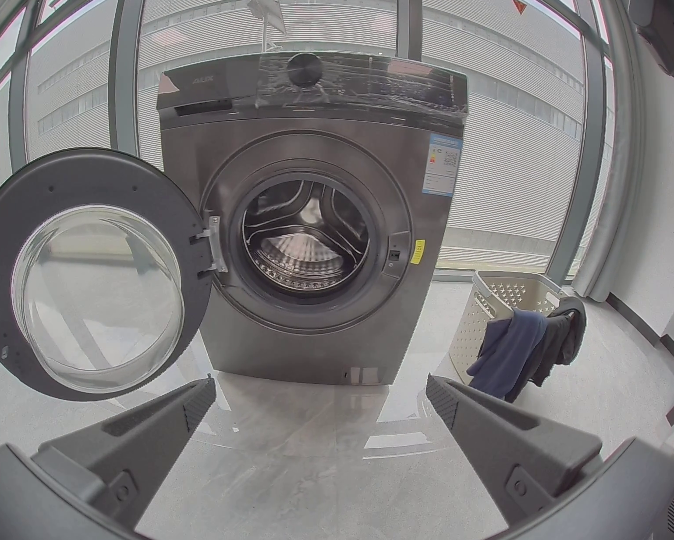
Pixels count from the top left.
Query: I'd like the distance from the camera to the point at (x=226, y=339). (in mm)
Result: 577 millimeters
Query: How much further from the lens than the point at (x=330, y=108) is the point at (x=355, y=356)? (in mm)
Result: 280 millimeters
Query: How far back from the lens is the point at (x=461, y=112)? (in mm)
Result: 325 millimeters
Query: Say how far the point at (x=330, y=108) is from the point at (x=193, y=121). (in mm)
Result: 253 millimeters
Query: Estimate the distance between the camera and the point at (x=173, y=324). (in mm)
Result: 321 millimeters
